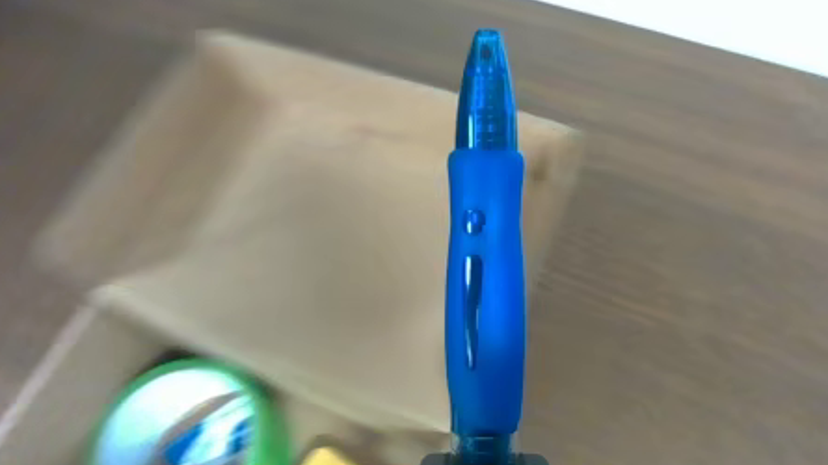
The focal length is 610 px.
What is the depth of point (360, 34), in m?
0.496
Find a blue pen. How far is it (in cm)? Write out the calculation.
Position in the image: (486, 281)
Endpoints: (445, 312), (523, 312)
Apparent size = 523 − 445 = 78 px
Actual size ≈ 1.1 cm
Distance = focal length × actual size ÷ apparent size = 610 × 1.1 ÷ 78 = 8.6 cm
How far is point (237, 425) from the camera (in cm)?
33.9
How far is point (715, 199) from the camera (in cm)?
41.7
